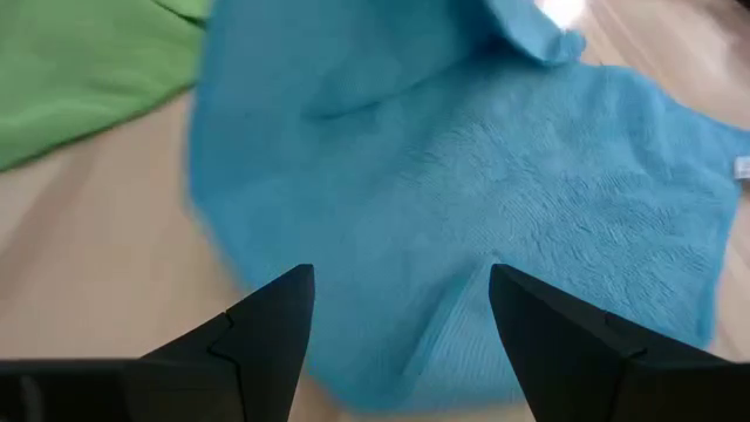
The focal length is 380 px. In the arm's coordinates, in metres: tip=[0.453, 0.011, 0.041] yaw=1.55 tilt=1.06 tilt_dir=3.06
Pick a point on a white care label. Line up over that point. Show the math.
White care label: pixel (743, 160)
Spot straight below the gripper: (389, 341)
Error right in the picture ≈ 0.209 m
Error up in the picture ≈ 0.108 m
Picture right, in the arm's axes = (cos(yaw), sin(yaw)) = (cos(1.55), sin(1.55)) = (0.021, 1.000)
Picture up, in the arm's axes = (-sin(yaw), cos(yaw)) = (-1.000, 0.021)
Move = error right × picture right + error up × picture up = 0.209 × (0.021, 1.000) + 0.108 × (-1.000, 0.021) = (-0.104, 0.211) m
New position = tip + move = (0.453, 0.011) + (-0.104, 0.211) = (0.349, 0.222) m
Length of the move = √((-0.104)² + 0.211²) = 0.235 m
Lined up already (within 0.02 m)? 0.235 ≥ 0.02, so no
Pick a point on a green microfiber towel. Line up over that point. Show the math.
Green microfiber towel: pixel (100, 54)
Spot straight below the gripper: (389, 341)
Error right in the picture ≈ -0.162 m
Error up in the picture ≈ 0.145 m
Picture right, in the arm's axes = (cos(yaw), sin(yaw)) = (cos(1.55), sin(1.55)) = (0.021, 1.000)
Picture up, in the arm's axes = (-sin(yaw), cos(yaw)) = (-1.000, 0.021)
Move = error right × picture right + error up × picture up = -0.162 × (0.021, 1.000) + 0.145 × (-1.000, 0.021) = (-0.148, -0.159) m
New position = tip + move = (0.453, 0.011) + (-0.148, -0.159) = (0.305, -0.148) m
Length of the move = √((-0.148)² + (-0.159)²) = 0.217 m
Lined up already (within 0.02 m)? 0.217 ≥ 0.02, so no
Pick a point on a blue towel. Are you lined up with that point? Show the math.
Blue towel: pixel (417, 150)
Spot straight below the gripper: (389, 341)
Error right in the picture ≈ 0.017 m
Error up in the picture ≈ 0.101 m
Picture right, in the arm's axes = (cos(yaw), sin(yaw)) = (cos(1.55), sin(1.55)) = (0.021, 1.000)
Picture up, in the arm's axes = (-sin(yaw), cos(yaw)) = (-1.000, 0.021)
Move = error right × picture right + error up × picture up = 0.017 × (0.021, 1.000) + 0.101 × (-1.000, 0.021) = (-0.101, 0.019) m
New position = tip + move = (0.453, 0.011) + (-0.101, 0.019) = (0.352, 0.030) m
Length of the move = √((-0.101)² + 0.019²) = 0.103 m
Lined up (within 0.02 m)? 0.103 ≥ 0.02, so no
